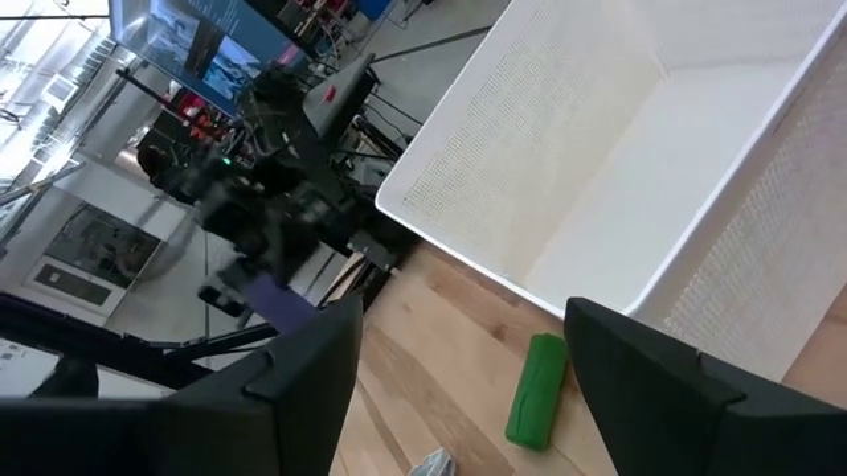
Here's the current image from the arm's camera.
What's the lateral misalignment of the green roll relative to the jaws? Tell me briefly.
It's 9.1 cm right.

remaining TCP advance to the green roll? Tell me briefly.
About 22.4 cm, forward only.

Tell me whether the green roll is above or below the gripper axis in the wrist view, and how far. Tell me briefly.
You need 22.7 cm down.

